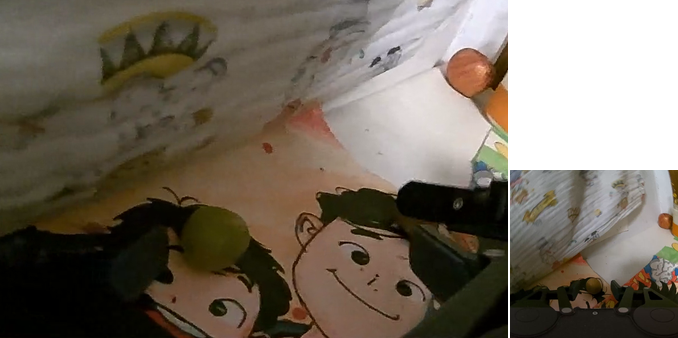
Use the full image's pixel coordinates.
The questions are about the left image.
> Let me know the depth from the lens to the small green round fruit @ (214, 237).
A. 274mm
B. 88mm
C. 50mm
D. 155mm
D.
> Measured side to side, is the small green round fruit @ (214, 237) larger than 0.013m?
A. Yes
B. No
A.
